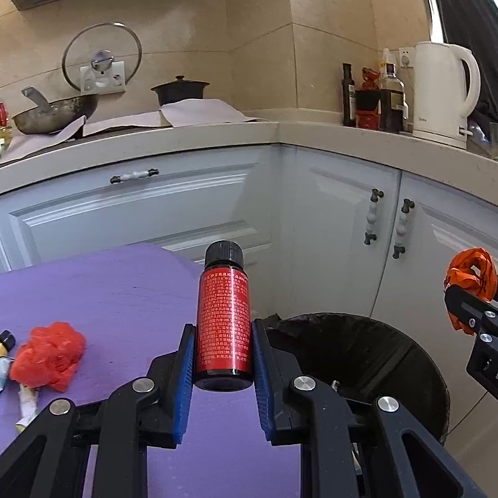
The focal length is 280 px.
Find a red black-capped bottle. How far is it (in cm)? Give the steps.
Location: (223, 321)
Edge pixels: (197, 315), (250, 317)
Size in pixels = sqrt((250 - 197)^2 + (317 - 315)^2) = 53 px
True size ≈ 2.2 cm
Depth = focal length * true size / size in pixels = 280 * 2.2 / 53 = 11.6 cm
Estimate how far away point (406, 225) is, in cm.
42.2
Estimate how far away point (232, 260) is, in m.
0.132
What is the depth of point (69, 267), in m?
0.375
